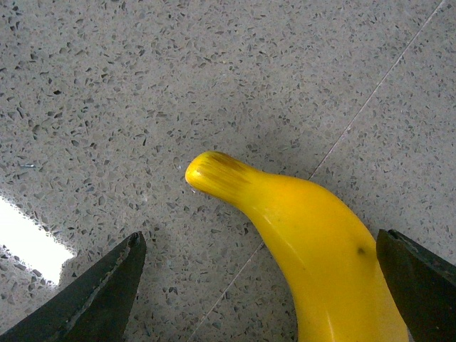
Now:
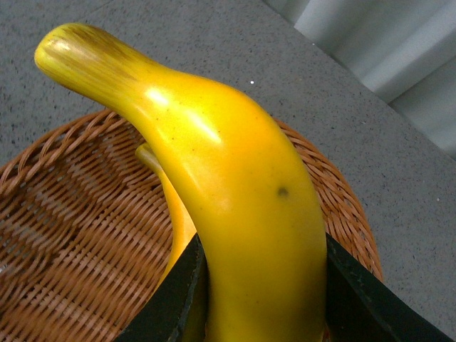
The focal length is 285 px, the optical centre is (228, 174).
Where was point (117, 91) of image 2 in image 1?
moved
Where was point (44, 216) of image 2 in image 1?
out of view
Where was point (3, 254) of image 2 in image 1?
out of view
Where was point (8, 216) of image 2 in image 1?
out of view
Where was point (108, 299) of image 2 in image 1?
out of view
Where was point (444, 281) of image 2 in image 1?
out of view
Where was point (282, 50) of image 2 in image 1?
out of view
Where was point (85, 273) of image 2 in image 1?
out of view
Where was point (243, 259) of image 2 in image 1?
moved
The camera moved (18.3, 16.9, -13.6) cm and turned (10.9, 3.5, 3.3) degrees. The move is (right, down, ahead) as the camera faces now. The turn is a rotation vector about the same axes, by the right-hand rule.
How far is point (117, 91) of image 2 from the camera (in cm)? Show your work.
In image 1: it moved, so can't triangulate
Depth ≈ 8.1 cm
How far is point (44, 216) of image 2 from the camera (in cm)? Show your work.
In image 1: out of view, so can't triangulate
Depth ≈ 18.3 cm
